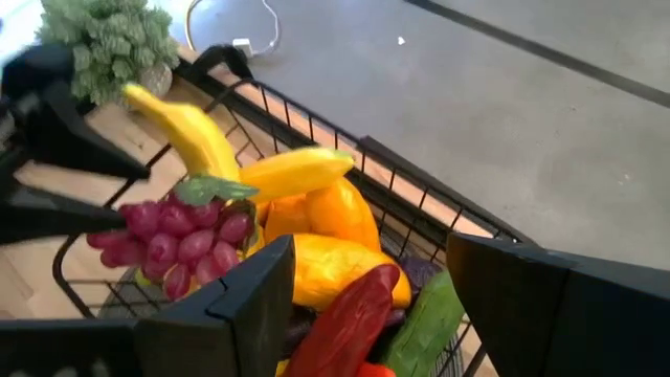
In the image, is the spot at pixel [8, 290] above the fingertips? No
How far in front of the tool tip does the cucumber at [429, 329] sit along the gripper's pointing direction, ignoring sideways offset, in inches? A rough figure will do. 4 in
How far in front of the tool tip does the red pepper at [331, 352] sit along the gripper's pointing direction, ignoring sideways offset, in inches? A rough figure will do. 3 in
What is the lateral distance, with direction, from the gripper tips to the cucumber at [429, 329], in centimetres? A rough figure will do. 5 cm right
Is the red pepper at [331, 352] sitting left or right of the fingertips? Left
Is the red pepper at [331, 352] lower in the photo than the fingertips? Yes
